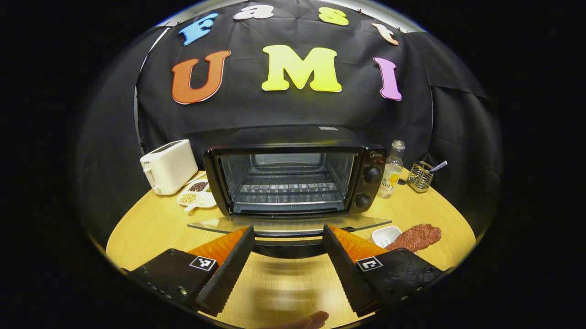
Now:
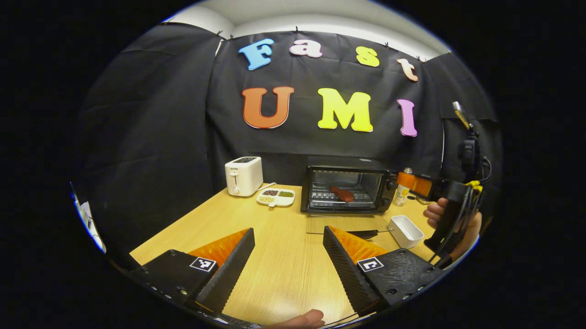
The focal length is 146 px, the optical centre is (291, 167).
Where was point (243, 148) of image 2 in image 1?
[173, 131]
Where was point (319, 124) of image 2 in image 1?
[264, 86]
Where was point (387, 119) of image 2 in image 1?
[361, 78]
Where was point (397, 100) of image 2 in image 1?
[373, 58]
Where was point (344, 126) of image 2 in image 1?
[300, 86]
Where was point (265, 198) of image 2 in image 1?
[189, 195]
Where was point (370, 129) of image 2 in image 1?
[337, 88]
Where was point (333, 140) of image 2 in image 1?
[285, 106]
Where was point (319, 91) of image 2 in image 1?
[265, 49]
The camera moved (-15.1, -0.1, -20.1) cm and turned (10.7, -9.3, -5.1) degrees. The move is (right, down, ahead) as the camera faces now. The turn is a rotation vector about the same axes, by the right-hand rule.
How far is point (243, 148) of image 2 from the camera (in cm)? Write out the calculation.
Same point in image 1: (173, 131)
Lens distortion: too large to triangulate
Depth by eye ≈ 80.1 cm
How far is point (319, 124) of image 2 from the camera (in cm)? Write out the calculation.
Same point in image 1: (264, 86)
Lens distortion: too large to triangulate
Depth by eye ≈ 76.4 cm
